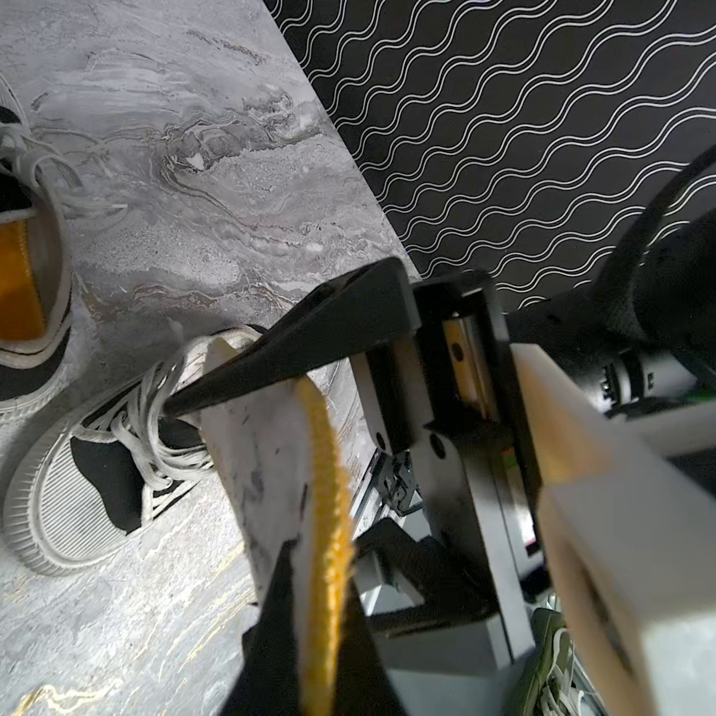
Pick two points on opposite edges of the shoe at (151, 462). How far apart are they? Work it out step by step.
True size ~ 9.1 cm
Opposite edges: (102, 394), (178, 500)
Apparent size = sqrt((178 - 102)**2 + (500 - 394)**2) = 130 px
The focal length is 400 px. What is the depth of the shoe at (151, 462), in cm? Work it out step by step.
Distance from the camera = focal length * true size / apparent size = 400 * 9.1 / 130 = 28.0 cm
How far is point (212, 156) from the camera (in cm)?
45.4
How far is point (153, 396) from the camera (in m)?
0.269
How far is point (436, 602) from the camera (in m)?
0.147
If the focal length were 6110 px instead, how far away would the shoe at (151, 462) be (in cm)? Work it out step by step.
Distance from the camera = focal length * true size / apparent size = 6110 * 9.1 / 130 = 427.7 cm
